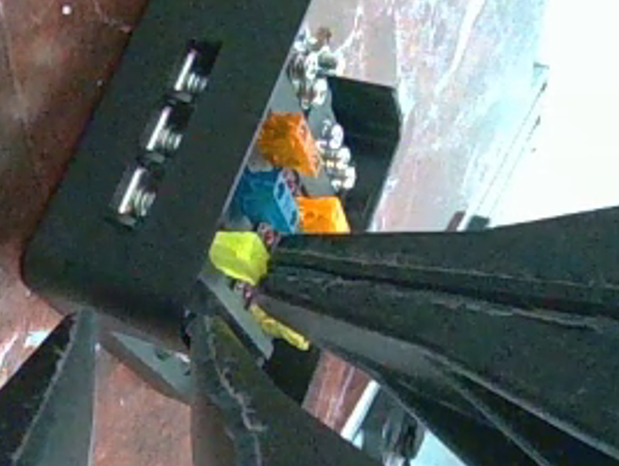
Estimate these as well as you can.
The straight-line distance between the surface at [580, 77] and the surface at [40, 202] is 630 mm.
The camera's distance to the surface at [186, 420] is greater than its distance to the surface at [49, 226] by 85 mm.
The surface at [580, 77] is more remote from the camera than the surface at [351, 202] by 490 mm.
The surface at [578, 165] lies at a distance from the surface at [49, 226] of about 670 mm.
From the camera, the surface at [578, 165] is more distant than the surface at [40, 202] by 616 mm.
